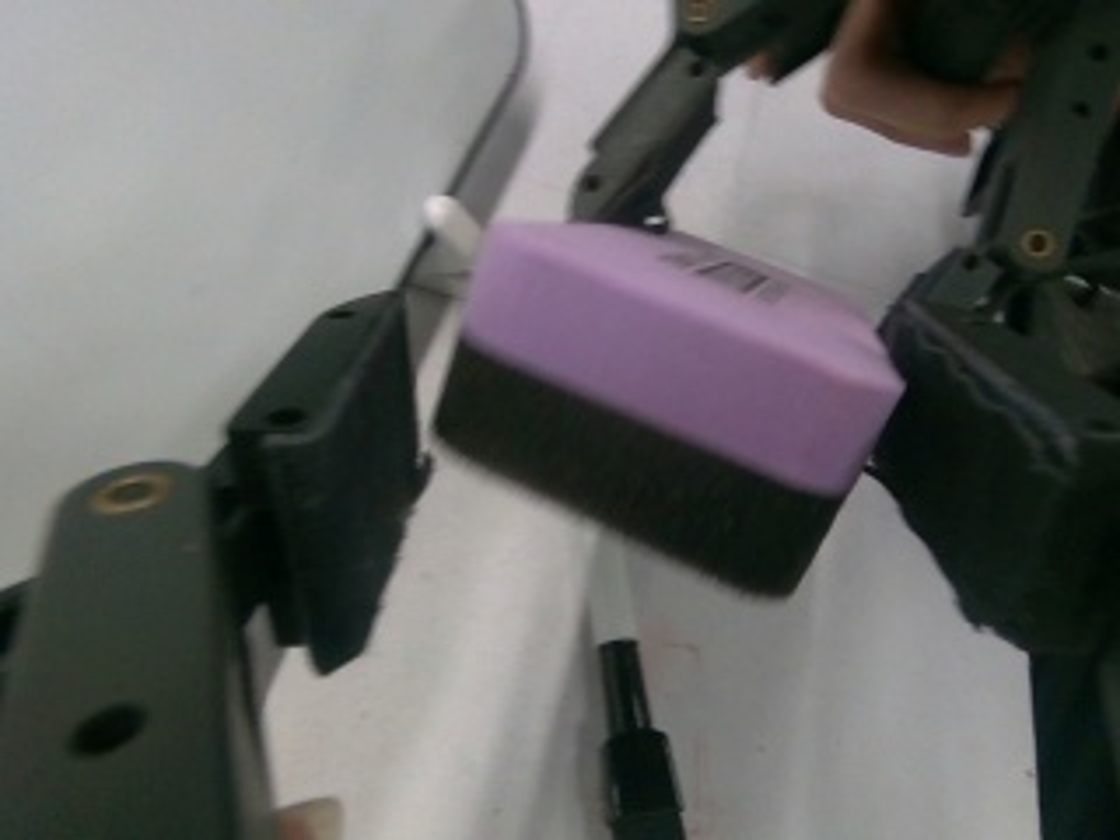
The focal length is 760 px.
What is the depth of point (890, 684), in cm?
19.9
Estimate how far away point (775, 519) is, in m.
0.100
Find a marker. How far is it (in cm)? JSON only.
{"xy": [624, 701], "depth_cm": 17.5}
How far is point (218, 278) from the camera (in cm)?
16.2
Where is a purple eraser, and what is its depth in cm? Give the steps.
Position in the image: (673, 372)
Edges: (470, 288), (854, 475)
Apparent size = sqrt((854 - 470)**2 + (475 - 288)**2) = 427 px
True size ~ 5.5 cm
Depth = focal length * true size / apparent size = 760 * 5.5 / 427 = 9.8 cm
